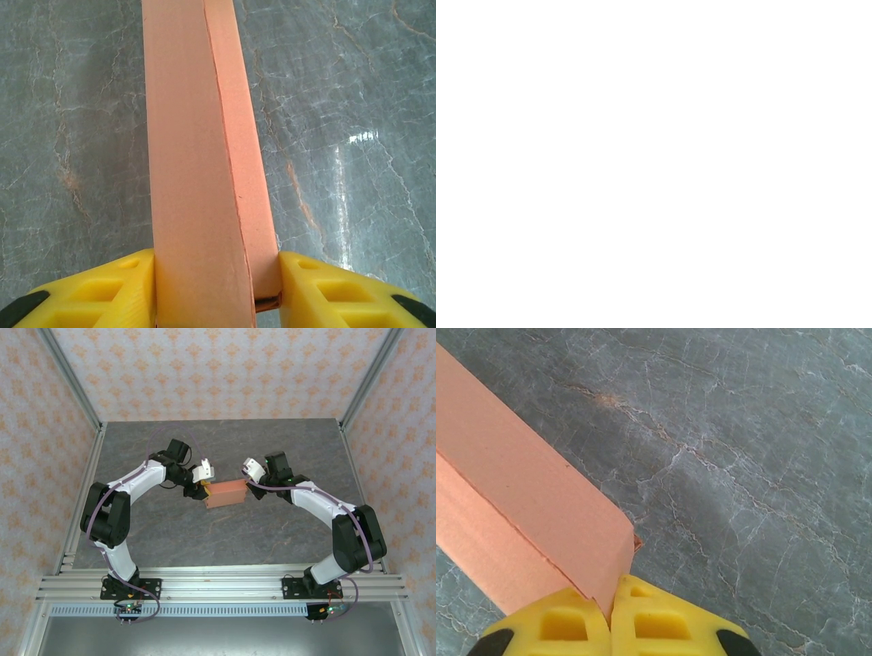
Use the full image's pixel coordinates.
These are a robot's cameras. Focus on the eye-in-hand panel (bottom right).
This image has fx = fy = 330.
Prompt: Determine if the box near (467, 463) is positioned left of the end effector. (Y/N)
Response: Y

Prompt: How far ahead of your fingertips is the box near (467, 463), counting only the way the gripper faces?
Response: ~1.0 centimeters

